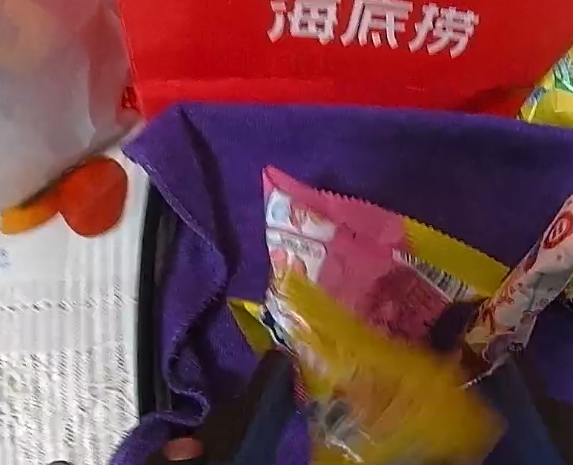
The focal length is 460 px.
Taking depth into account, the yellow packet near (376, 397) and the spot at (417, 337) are 3.2 centimeters apart.
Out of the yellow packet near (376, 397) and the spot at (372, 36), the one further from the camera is the spot at (372, 36).
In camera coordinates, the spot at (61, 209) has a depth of 23.0 centimeters.
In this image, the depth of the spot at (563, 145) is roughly 24.3 centimeters.
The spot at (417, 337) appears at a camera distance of 15.4 centimeters.
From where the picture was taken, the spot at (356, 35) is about 19.3 centimeters away.
